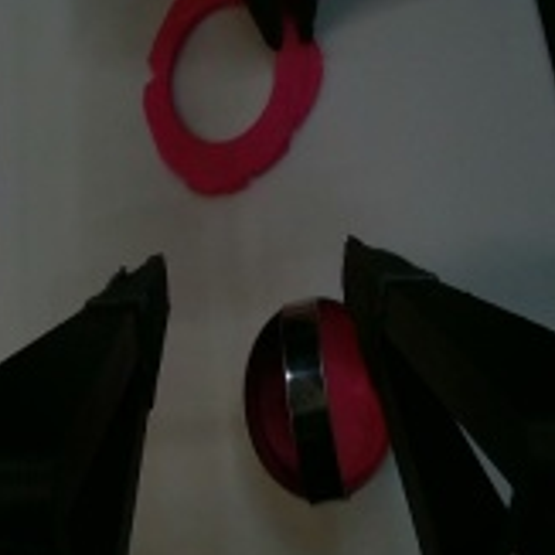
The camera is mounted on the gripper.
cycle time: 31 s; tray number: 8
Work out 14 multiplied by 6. 84
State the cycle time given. 31 s
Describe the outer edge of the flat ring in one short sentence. The ring's outer edge is uneven, with small notches in it.
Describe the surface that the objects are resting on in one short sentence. The objects rest on a plain, pale surface in dim light.
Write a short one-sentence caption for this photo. Dark gripper jaws reach toward a rounded red object with a shiny band, near a red ring.
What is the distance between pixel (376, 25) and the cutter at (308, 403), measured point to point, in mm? 150 millimetres
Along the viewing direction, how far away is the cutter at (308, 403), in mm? 161 millimetres
